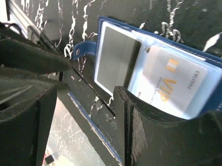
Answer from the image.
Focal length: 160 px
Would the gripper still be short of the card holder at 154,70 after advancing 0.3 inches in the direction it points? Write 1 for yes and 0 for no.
1
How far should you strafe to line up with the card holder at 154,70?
Close to 7.0 centimeters to the right.
